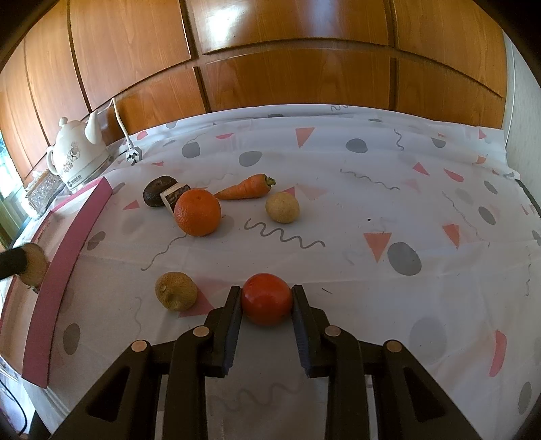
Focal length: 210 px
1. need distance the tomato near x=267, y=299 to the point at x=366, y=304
I get 6.0 cm.
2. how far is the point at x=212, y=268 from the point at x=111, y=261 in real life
About 11.1 cm, straight-line.
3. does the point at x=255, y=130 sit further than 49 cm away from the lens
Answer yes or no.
no
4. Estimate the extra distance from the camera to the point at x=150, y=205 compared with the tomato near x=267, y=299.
By about 9.9 cm.
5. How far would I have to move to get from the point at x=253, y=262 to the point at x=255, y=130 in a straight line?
Close to 19.1 cm.
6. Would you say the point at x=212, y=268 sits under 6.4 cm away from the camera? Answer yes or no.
no
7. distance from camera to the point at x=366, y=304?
It's 10.9 cm away.
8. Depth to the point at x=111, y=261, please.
I'd say 15.8 cm.
